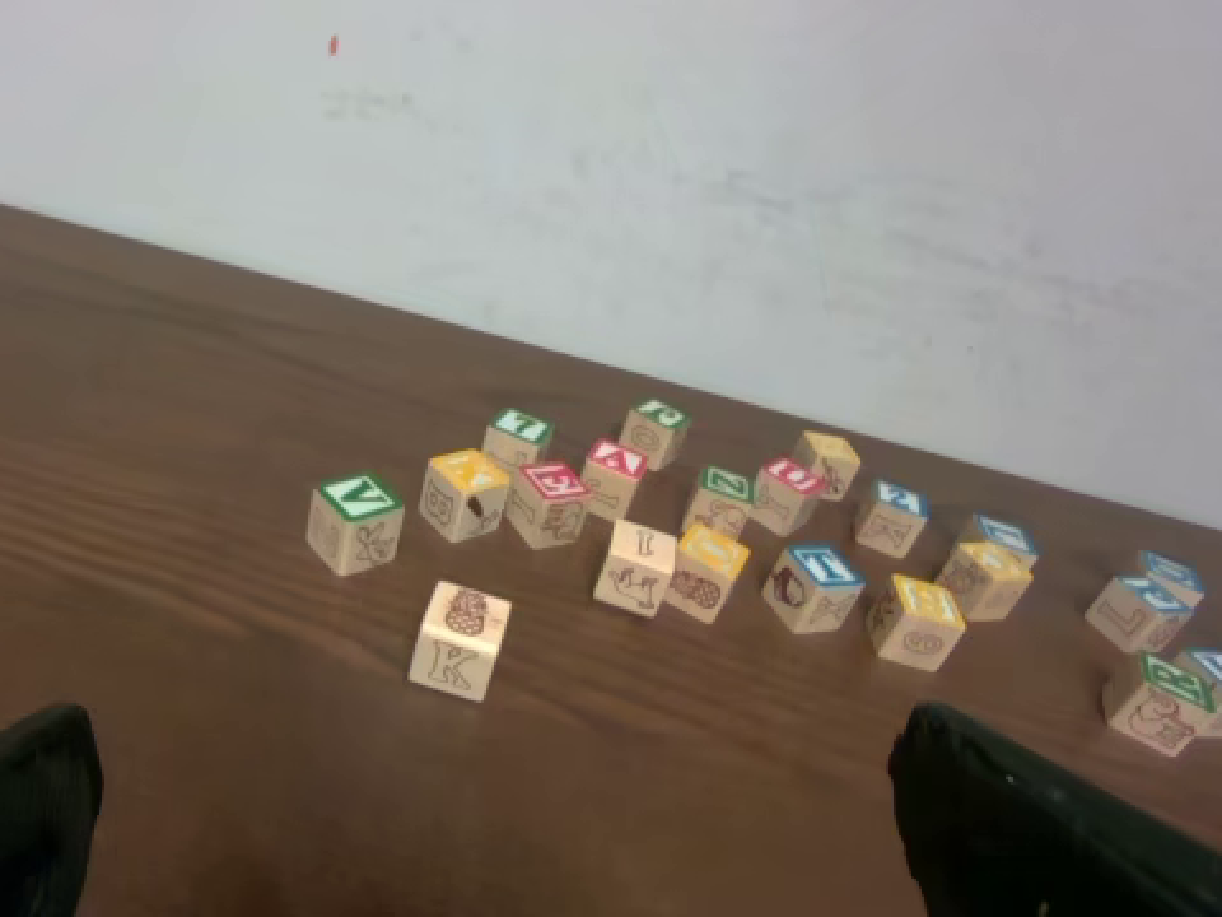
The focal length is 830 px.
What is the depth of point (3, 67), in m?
0.576
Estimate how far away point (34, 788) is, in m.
0.086
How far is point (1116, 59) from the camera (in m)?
0.487
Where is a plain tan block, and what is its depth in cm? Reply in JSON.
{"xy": [640, 569], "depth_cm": 36.8}
